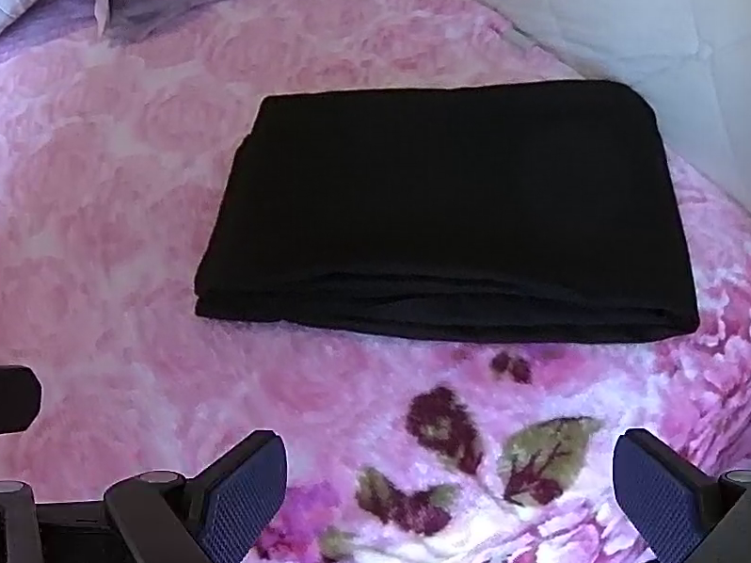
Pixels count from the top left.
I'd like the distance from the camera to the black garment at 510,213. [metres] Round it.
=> 0.49 metres
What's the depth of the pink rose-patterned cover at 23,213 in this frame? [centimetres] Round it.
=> 56 centimetres
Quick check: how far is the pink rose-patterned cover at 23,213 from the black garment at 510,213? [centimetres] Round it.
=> 44 centimetres
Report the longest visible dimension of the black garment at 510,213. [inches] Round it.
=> 14 inches
